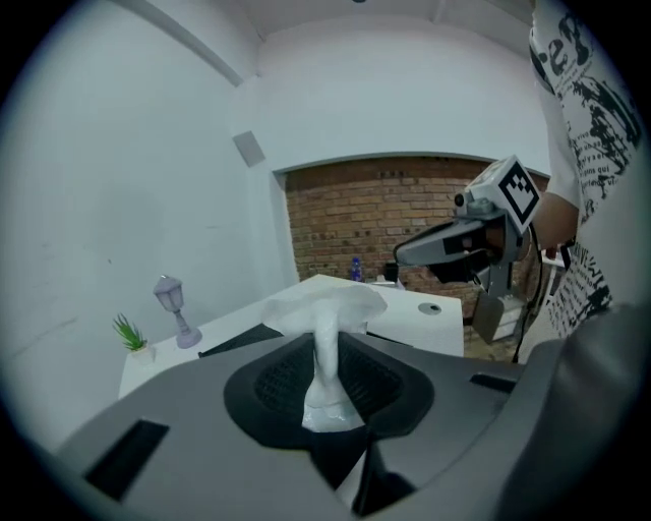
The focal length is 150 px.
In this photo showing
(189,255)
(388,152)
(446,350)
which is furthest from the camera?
(388,152)

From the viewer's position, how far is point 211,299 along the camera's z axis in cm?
69.9

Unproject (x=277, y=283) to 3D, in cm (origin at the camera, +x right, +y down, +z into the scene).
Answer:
(-38.8, 19.2, 119.1)

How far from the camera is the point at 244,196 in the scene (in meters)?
0.990

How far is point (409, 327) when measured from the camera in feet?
1.243

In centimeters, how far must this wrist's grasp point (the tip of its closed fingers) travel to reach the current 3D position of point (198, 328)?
55.7

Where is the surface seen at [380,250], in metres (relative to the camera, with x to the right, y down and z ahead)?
(0.461, -0.072, 1.237)

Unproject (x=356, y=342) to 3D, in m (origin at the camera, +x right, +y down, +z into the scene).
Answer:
(0.018, 0.050, 0.084)

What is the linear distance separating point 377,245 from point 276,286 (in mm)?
896

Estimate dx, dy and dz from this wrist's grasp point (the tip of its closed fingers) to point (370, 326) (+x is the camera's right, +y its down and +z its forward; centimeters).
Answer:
(12.1, 13.7, 29.9)

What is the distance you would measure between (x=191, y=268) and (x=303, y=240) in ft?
2.858

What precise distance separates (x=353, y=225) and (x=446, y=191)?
2.819 feet

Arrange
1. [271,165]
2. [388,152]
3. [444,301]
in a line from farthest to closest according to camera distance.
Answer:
[271,165]
[388,152]
[444,301]

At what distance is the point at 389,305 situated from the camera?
19.52 inches

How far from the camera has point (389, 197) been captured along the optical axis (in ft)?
3.708

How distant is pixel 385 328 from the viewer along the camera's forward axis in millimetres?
393

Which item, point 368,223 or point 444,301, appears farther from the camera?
point 368,223

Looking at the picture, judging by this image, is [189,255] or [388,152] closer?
[189,255]

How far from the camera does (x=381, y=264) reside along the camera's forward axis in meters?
1.261

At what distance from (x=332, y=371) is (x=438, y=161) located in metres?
1.574

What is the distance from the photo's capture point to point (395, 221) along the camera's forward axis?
1.166 m

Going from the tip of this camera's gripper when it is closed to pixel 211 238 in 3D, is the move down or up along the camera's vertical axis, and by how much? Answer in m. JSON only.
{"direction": "up", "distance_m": 0.167}

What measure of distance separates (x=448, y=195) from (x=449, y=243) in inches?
53.96

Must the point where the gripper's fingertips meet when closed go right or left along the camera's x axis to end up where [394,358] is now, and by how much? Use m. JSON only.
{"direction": "right", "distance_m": 0.025}

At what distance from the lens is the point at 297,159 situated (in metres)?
0.998

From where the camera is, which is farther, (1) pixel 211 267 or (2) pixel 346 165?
(2) pixel 346 165

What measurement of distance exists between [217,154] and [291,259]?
960 millimetres
